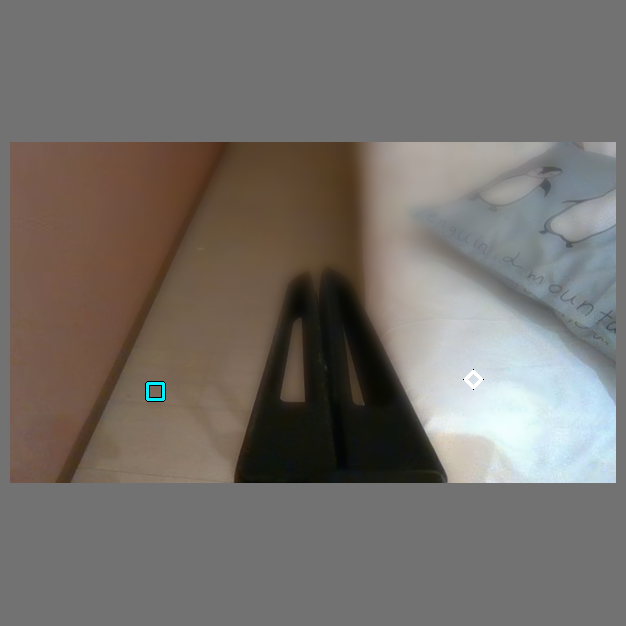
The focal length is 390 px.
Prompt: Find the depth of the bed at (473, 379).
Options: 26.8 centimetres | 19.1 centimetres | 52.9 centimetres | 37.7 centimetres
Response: 52.9 centimetres

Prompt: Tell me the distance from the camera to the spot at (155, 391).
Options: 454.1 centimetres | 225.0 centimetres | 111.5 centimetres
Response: 111.5 centimetres

